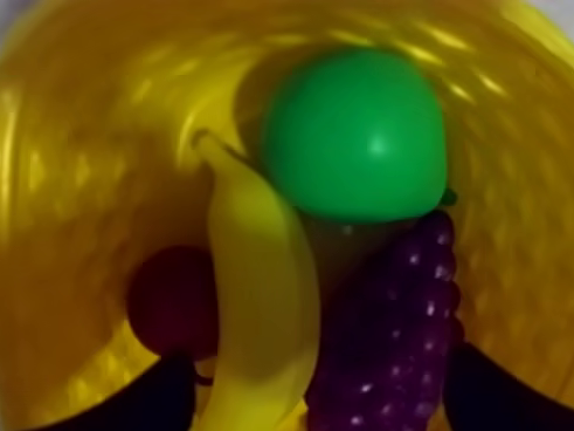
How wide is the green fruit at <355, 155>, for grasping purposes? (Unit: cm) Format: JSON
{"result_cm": 6.6}

